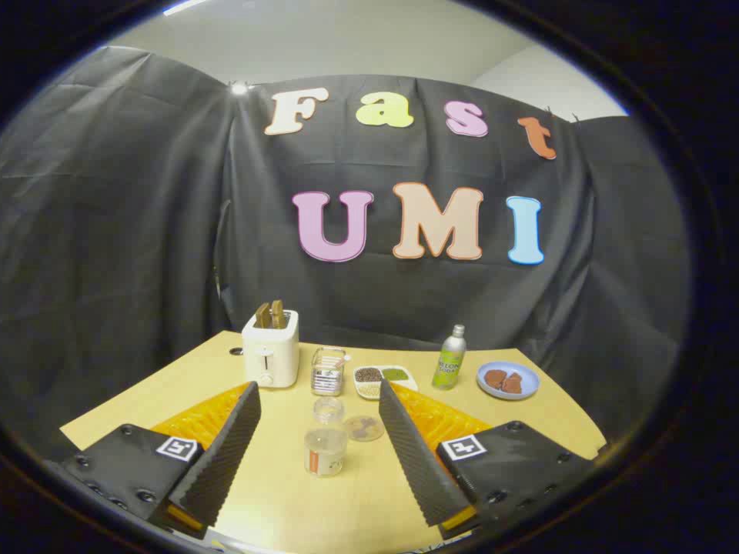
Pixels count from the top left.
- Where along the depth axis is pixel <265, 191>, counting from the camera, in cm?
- 87.2 cm
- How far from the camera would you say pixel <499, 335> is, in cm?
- 93.4 cm
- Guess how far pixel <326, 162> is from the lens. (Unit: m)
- 0.898 m
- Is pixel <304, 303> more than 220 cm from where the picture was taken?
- no
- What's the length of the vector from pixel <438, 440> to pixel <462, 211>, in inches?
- 38.2 in
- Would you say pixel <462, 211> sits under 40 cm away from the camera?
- no
